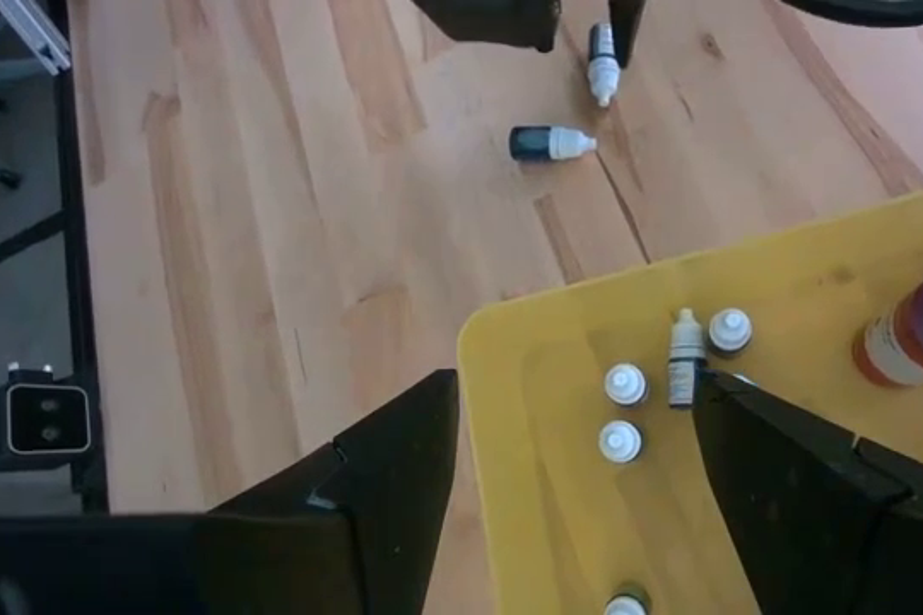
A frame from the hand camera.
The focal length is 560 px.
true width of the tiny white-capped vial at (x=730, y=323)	2 centimeters.
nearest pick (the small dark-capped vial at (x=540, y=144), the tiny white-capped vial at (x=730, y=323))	The tiny white-capped vial.
